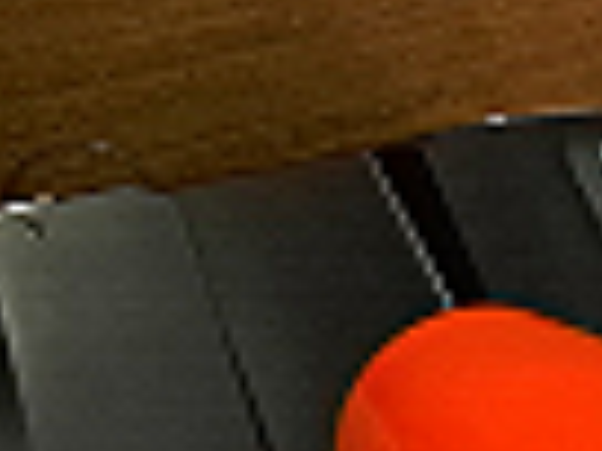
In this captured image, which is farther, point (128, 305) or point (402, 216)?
point (402, 216)

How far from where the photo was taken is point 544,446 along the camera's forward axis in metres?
0.16

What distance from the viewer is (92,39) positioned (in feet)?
2.45

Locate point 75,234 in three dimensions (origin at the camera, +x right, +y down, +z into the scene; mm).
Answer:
(-138, 5, 480)

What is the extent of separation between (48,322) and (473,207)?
315 mm

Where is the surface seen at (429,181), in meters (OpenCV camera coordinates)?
(0.094, -0.033, 0.604)

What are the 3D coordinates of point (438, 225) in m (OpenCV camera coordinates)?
(0.099, 0.000, 0.598)

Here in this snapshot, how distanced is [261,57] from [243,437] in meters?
0.38

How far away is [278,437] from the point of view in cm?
50.5

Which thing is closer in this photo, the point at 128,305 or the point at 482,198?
the point at 128,305

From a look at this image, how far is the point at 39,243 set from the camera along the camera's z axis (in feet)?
1.54

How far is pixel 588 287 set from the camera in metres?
0.61

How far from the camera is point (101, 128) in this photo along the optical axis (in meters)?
0.78

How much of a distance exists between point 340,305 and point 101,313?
17.6cm

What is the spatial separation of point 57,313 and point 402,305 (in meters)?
0.25

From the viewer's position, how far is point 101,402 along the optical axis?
0.45m

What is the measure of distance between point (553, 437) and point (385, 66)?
59.4 cm

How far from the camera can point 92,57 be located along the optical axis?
0.78m

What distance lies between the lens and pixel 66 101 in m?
0.79

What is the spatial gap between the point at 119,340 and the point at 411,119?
312mm
